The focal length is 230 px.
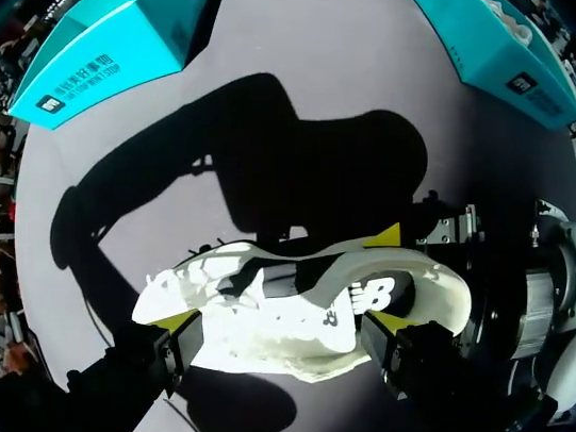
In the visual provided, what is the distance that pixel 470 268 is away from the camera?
5.33 inches

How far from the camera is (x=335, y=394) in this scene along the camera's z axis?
206mm

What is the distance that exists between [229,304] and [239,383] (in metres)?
0.153

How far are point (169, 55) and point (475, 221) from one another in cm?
36.8

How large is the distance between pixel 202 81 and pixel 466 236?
326 mm

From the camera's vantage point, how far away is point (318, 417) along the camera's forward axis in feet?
0.669

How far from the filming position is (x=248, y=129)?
229 mm

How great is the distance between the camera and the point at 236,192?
8.87 inches

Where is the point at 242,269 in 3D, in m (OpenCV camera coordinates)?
(-0.036, 0.042, 0.171)

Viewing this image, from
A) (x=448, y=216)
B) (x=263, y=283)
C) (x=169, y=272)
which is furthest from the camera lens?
(x=448, y=216)

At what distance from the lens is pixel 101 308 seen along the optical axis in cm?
22.3

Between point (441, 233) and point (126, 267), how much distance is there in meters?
0.339

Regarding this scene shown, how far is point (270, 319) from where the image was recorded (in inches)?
5.49

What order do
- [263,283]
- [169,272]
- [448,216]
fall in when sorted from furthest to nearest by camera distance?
[448,216]
[169,272]
[263,283]

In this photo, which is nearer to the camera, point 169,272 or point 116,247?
point 169,272

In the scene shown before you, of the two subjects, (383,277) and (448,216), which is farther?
(448,216)

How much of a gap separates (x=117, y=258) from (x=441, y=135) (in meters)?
0.439

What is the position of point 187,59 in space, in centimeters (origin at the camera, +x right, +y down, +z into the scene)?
(-13.9, -22.5, 23.8)

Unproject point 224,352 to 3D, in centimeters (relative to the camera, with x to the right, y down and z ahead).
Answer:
(-4.8, 10.2, 14.2)

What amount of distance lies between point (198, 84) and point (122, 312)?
315mm

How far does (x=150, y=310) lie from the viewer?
0.533ft

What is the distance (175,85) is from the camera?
23.6 cm

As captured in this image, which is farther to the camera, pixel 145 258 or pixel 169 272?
pixel 145 258
